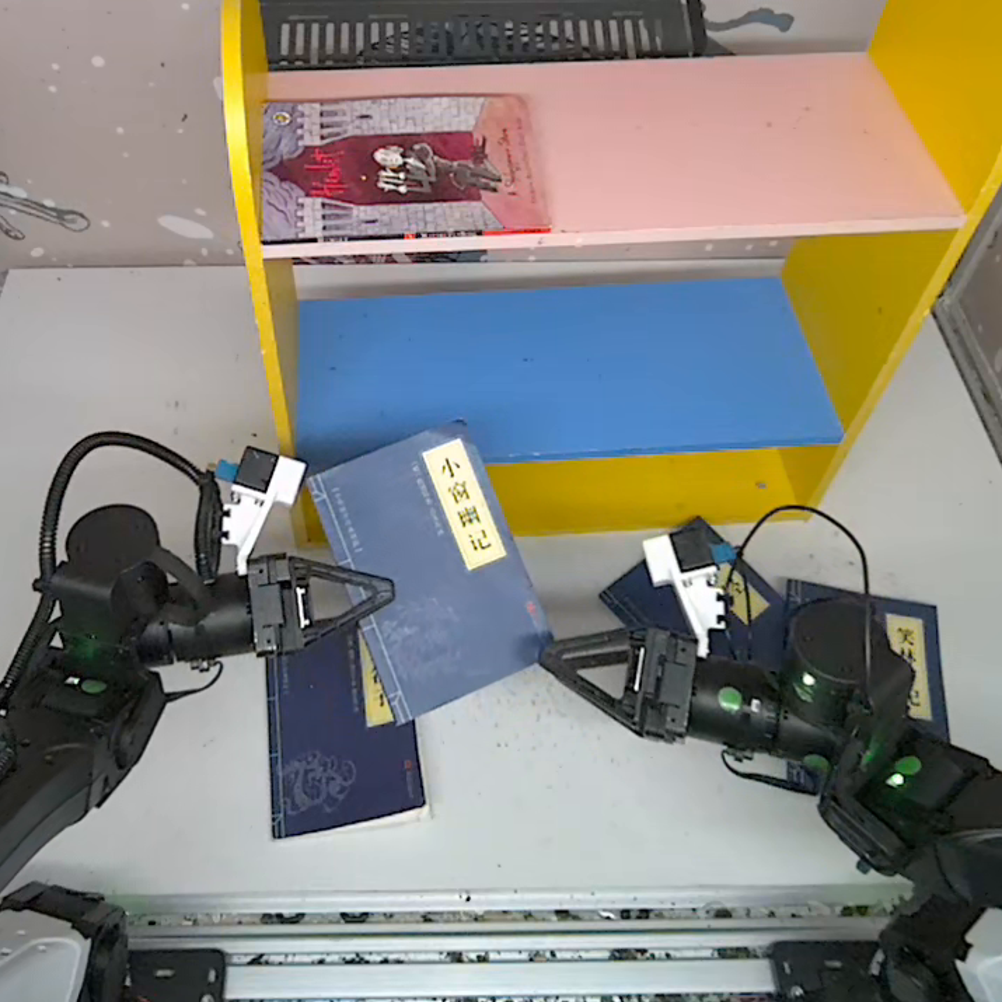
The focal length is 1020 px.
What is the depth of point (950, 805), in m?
0.60
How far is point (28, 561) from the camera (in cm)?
97.8
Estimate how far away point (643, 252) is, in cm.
125.6
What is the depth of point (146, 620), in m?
0.66
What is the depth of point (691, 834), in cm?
82.8
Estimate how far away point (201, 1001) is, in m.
0.74
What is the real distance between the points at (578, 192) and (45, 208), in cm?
73.4
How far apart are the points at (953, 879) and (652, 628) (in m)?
0.21
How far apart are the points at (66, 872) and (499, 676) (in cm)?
39.1
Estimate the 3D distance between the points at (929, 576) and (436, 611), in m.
0.54
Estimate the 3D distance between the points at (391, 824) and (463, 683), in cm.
17.7
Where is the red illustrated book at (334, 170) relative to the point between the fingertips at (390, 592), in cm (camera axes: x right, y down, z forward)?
-3.9, -30.1, -1.6
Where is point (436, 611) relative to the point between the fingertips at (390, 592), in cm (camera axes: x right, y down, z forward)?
3.3, 1.4, -0.2
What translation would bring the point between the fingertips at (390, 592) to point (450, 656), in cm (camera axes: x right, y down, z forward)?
4.3, 4.3, -1.1
